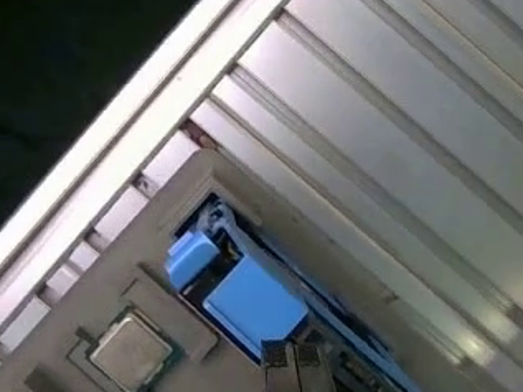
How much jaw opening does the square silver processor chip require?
0.035 metres.

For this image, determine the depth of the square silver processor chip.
0.335 metres.

